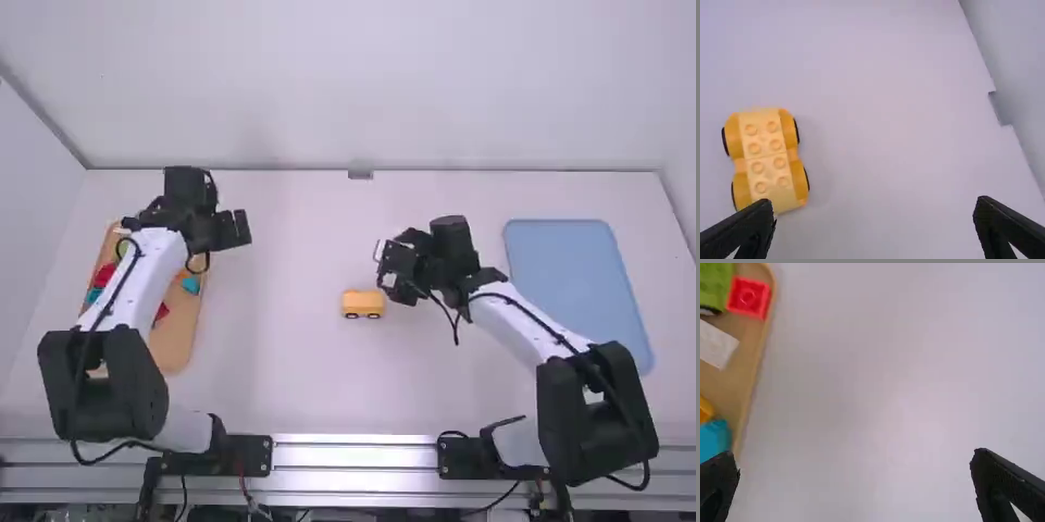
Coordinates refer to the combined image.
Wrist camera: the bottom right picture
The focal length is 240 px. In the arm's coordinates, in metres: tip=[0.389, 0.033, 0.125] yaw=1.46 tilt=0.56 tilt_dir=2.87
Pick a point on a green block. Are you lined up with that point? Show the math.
Green block: pixel (704, 275)
Spot straight below the gripper: (839, 423)
Error right in the image ≈ -0.123 m
Error up in the image ≈ 0.136 m
Image right, in the arm's axes = (cos(yaw), sin(yaw)) = (cos(1.46), sin(1.46)) = (0.111, 0.994)
Image up, in the arm's axes = (-sin(yaw), cos(yaw)) = (-0.994, 0.111)
Move = error right · image right + error up · image up = -0.123 · (0.111, 0.994) + 0.136 · (-0.994, 0.111) = (-0.149, -0.107) m
New position = tip + move = (0.389, 0.033) + (-0.149, -0.107) = (0.240, -0.074) m
Distance to move = √((-0.149)² + (-0.107)²) = 0.183 m
Lined up (within 0.02 m)? 0.183 ≥ 0.02, so no
